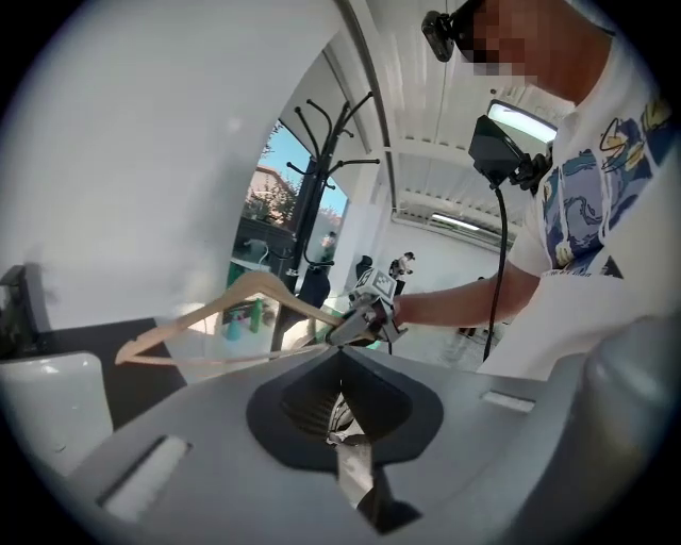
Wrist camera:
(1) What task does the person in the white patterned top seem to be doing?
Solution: Handling a clothes hanger with a gripper
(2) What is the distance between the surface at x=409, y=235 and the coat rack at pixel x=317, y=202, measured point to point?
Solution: 13.0 feet.
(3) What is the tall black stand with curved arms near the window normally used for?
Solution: Hanging coats and hats
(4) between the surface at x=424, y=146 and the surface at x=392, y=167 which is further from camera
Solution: The surface at x=392, y=167.
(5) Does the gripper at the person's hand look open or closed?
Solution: Closed on the hanger
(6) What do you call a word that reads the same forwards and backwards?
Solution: A palindrome
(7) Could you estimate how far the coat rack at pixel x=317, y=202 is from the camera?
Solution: 1.9 feet.
